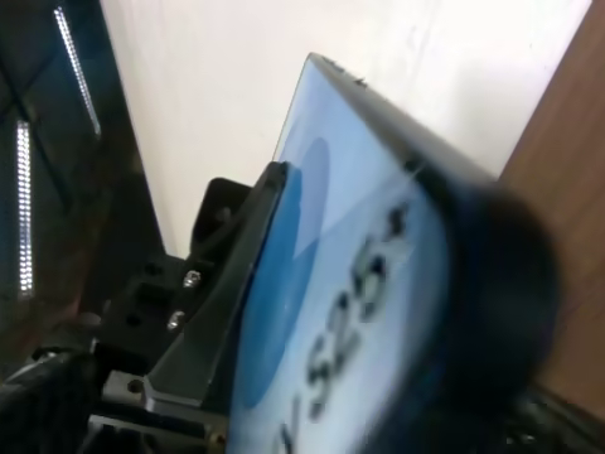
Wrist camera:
How far back from the lens is the cream wall seen at (261, 52) (cm)? No need to be exact. Just the number. 34
Distance between the point at (46, 143) and the cream wall seen at (261, 52) please
(in cm) No need to be exact. Just the number. 234
From the camera, how far is the point at (231, 236) (cm)? No need to be exact. Just the number. 15
the point at (46, 143) or the point at (400, 27) nearer to camera point at (400, 27)
How far back from the lens is the point at (11, 112) (cm)? No need to be exact. Just the number. 198
What's the distance from my viewpoint to the point at (100, 93) (cm)? No need to be exact. Just the number. 245
